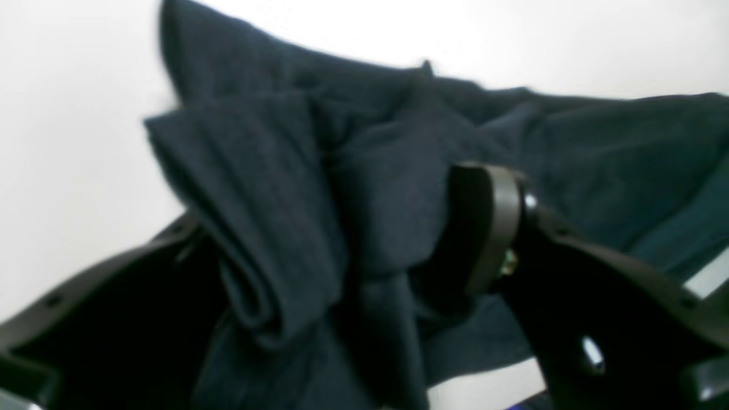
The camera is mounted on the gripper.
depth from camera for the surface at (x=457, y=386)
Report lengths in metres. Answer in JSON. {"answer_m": 0.134}
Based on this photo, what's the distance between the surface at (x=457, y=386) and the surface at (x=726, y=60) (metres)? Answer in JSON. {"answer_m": 0.273}
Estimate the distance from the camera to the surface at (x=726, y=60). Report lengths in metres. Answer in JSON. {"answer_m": 0.199}
